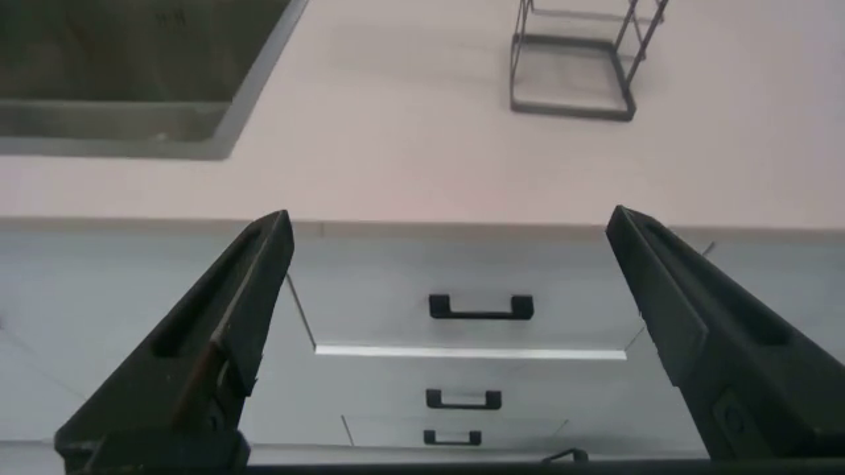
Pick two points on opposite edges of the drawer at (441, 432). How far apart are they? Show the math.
Real size ≈ 38.1 cm
Edges: (350, 431), (558, 435)
Size in the image = √((558 - 350)² + (435 - 431)²) = 208 px
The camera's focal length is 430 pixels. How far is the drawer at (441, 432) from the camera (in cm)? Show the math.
Distance from the camera = focal length · real size / size in the image = 430 · 38.1 / 208 = 78.8 cm
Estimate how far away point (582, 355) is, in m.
0.513
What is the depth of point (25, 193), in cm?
33.1
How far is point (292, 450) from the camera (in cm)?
94.1
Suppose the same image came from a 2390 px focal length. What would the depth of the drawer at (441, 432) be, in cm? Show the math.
Distance from the camera = focal length · real size / size in the image = 2390 · 38.1 / 208 = 437.8 cm
